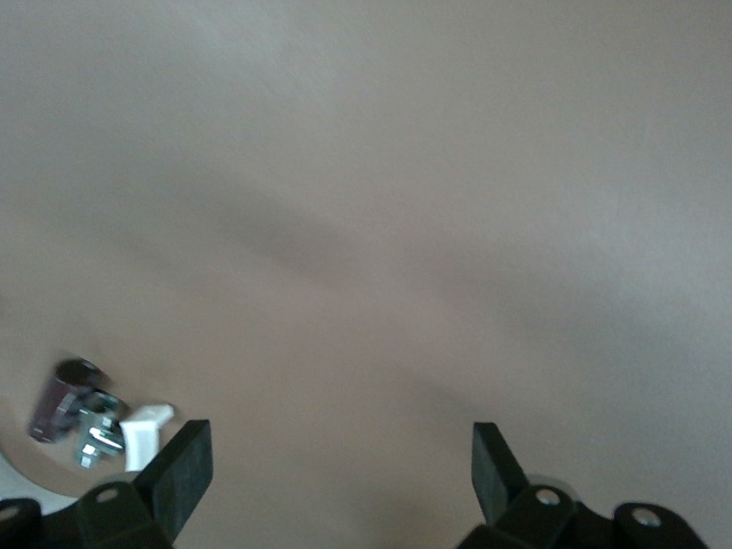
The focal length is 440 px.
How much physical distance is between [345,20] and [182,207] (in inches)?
6.32

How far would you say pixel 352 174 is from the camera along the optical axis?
0.931 ft

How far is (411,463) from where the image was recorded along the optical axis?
12.89 inches

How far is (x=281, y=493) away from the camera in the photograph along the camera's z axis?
347 mm

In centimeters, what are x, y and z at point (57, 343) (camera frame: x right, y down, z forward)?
(-24.1, 5.0, 34.0)

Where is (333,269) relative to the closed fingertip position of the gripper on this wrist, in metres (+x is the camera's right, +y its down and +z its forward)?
(-0.014, -0.069, 0.135)

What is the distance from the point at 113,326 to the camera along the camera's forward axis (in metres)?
0.330

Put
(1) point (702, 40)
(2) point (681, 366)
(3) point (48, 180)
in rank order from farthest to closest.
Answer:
(3) point (48, 180), (2) point (681, 366), (1) point (702, 40)

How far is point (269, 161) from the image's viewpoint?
0.945 ft

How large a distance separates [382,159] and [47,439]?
324 mm

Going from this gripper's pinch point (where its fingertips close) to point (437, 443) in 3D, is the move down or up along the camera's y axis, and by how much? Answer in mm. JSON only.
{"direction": "down", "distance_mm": 57}

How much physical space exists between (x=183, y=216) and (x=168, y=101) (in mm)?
75

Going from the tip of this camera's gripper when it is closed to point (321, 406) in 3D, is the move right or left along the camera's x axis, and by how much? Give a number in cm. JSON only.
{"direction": "left", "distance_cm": 2.5}

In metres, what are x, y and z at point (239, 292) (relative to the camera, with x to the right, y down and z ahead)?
(-0.091, 0.009, 0.311)

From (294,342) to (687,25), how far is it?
11.94 inches

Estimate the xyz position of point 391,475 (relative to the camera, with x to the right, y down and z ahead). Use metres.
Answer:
(0.017, 0.147, 0.331)

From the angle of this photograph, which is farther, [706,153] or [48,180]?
[48,180]

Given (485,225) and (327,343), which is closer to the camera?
(485,225)

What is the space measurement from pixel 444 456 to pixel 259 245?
20.2cm

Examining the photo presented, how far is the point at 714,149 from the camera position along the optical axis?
0.840 ft

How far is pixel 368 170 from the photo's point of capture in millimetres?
282

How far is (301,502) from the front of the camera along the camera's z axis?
0.347 metres

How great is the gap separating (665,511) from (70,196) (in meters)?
0.366

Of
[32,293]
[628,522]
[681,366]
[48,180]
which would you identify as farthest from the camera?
[32,293]

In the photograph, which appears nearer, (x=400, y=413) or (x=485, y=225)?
(x=485, y=225)

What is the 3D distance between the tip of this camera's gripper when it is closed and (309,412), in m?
0.170

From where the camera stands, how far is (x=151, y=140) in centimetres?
29.4
